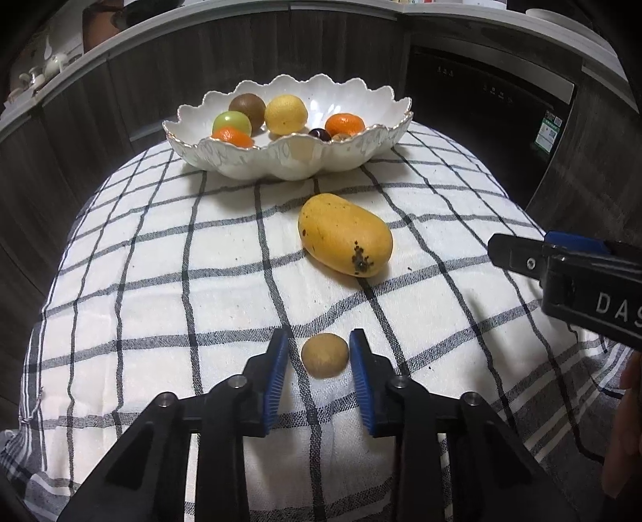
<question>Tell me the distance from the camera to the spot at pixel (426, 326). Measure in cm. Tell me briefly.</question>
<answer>It's about 13.8 centimetres away.</answer>
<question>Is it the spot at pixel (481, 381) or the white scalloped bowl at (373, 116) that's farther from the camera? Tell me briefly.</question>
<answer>The white scalloped bowl at (373, 116), it's more distant.</answer>
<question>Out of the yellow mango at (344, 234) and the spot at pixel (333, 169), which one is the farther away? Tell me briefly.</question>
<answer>That's the spot at pixel (333, 169).</answer>
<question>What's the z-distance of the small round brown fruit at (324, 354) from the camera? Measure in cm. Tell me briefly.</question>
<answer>10.6 centimetres from the camera.</answer>
